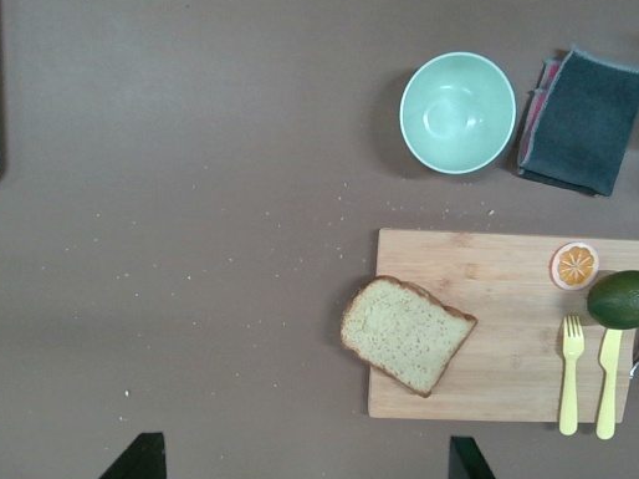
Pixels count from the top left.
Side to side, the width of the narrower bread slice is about 13.6 cm.
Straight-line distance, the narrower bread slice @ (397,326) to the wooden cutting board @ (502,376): 15.6 cm.
